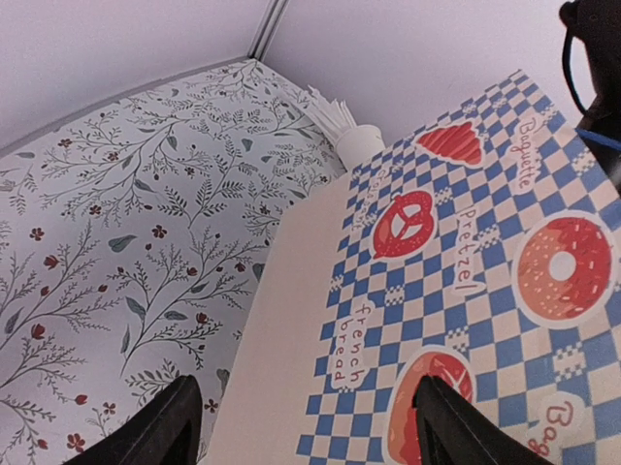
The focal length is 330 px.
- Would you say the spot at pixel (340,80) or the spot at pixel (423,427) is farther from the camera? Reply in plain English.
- Probably the spot at pixel (340,80).
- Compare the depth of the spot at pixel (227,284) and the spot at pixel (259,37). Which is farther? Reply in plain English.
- the spot at pixel (259,37)
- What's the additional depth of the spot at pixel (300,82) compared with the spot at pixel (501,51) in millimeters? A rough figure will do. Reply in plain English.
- The gap is 239 mm.
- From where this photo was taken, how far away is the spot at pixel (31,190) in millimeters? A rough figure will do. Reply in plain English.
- Somewhere near 290 mm.
